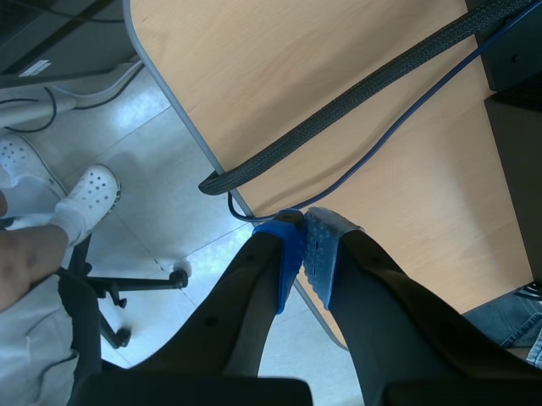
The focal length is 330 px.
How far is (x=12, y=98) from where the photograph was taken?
0.894m

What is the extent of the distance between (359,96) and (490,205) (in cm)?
17.9

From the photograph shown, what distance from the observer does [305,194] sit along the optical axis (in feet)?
1.049

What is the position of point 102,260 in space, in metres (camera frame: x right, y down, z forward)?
(-0.632, 0.190, 1.223)

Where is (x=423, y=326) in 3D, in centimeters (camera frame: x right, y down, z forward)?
(2.9, 2.3, 6.4)

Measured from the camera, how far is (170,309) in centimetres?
132.5

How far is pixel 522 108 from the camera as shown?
0.769 feet

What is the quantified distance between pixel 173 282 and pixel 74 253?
32.8cm

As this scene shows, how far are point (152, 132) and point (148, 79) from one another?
154 millimetres

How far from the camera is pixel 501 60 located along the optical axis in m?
0.260

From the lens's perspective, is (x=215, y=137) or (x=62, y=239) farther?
(x=62, y=239)

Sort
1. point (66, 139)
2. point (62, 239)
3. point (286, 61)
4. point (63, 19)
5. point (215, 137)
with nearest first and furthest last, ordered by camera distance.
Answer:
point (286, 61)
point (215, 137)
point (63, 19)
point (62, 239)
point (66, 139)

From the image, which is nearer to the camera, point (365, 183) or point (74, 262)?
point (365, 183)

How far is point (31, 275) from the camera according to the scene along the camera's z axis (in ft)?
2.203

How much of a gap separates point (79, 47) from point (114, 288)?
25.44 inches

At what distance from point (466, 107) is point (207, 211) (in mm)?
938

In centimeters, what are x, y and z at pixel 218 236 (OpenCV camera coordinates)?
(-19.3, 9.5, 117.4)

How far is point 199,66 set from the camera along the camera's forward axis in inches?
10.79

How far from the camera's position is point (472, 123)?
28.7cm

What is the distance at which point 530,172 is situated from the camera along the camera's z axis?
26.2 centimetres

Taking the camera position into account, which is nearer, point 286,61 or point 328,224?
point 328,224

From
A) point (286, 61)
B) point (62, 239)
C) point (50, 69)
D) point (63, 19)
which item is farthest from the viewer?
point (62, 239)

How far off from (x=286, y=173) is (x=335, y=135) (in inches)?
2.20
